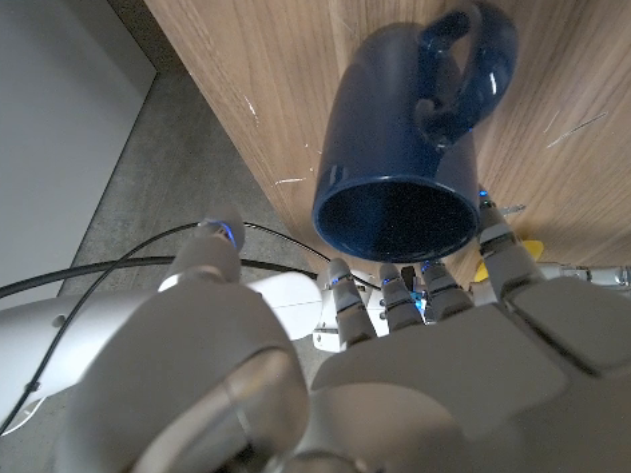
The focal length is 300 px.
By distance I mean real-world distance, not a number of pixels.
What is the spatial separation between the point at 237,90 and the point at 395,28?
0.403ft

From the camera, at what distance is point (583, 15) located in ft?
0.458

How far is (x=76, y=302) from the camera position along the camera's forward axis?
0.928 feet

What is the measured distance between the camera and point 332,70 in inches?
7.73

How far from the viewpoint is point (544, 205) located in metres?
0.266

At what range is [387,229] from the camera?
0.593ft

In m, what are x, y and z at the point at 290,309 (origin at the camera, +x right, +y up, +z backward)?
(-0.024, -0.070, -0.306)

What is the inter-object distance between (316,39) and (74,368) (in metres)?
0.305

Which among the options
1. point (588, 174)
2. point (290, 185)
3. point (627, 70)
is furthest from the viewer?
point (290, 185)

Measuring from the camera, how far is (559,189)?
0.243 meters

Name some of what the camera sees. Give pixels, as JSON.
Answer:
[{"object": "cup", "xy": [404, 148]}]

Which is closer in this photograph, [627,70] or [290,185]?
[627,70]

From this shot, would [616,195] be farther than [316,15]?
Yes

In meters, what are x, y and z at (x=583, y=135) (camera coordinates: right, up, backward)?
(0.190, 0.066, -0.195)

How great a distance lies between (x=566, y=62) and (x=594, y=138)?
2.82 inches

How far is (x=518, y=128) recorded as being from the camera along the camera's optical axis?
0.202 meters

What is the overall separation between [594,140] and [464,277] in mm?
275

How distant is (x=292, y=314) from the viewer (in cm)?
30.7
